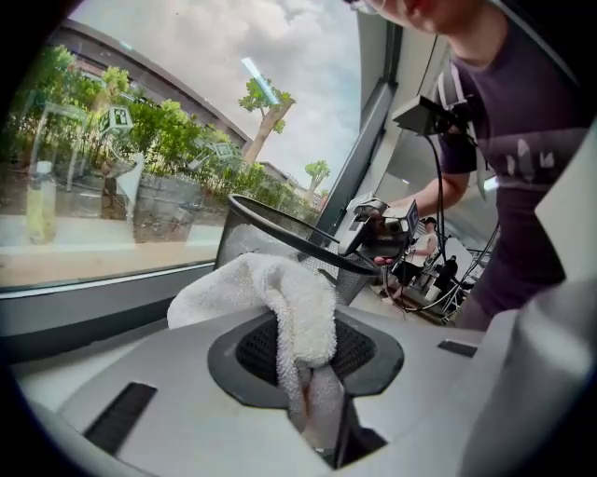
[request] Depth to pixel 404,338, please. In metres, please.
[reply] Roughly 0.052 m
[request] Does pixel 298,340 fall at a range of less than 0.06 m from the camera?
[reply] No
